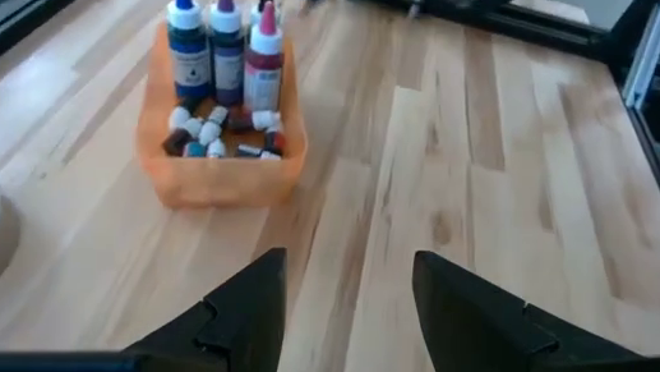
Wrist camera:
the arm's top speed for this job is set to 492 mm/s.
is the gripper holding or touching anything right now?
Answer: no, nothing between the fingers
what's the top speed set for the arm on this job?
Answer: it's set to 492 mm/s.
How far back from the lens is the surface at column 285, row 114? Round it. Spell it out.
Answer: Forty centimetres
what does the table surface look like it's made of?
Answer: it looks like it's made of wood, or something with a wood-grain finish.
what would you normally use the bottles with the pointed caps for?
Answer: they're normally used to hold a liquid like paint or glue and squeeze it out through the tip.
